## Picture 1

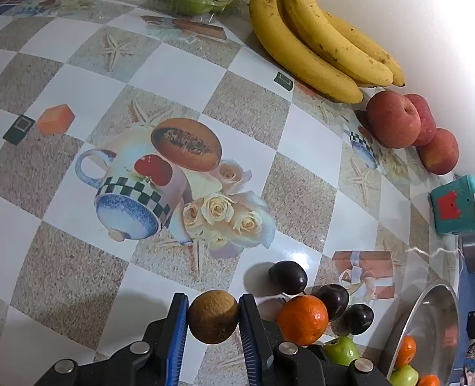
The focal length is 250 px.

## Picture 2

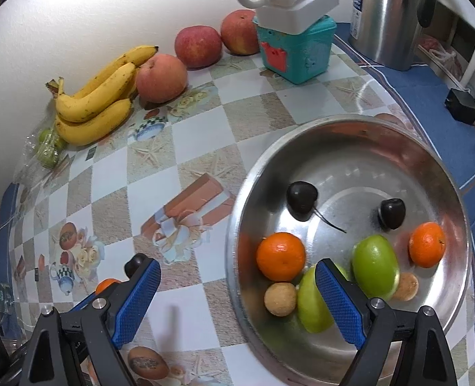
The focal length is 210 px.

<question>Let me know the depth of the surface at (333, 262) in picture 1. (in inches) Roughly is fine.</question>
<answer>8 inches</answer>
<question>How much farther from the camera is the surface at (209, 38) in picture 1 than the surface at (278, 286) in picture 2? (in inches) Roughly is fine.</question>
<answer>4 inches</answer>
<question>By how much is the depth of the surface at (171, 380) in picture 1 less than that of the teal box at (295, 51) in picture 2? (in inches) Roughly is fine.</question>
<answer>5 inches</answer>
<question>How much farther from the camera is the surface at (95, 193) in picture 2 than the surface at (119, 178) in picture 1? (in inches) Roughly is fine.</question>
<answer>3 inches</answer>
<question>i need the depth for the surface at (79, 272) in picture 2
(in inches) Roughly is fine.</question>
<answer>7 inches</answer>
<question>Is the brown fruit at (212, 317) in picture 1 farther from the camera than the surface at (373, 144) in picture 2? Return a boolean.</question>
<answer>False</answer>
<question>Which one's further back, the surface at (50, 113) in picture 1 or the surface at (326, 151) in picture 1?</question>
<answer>The surface at (326, 151) in picture 1</answer>
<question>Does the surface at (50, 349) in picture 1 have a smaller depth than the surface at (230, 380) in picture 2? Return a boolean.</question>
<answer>True</answer>
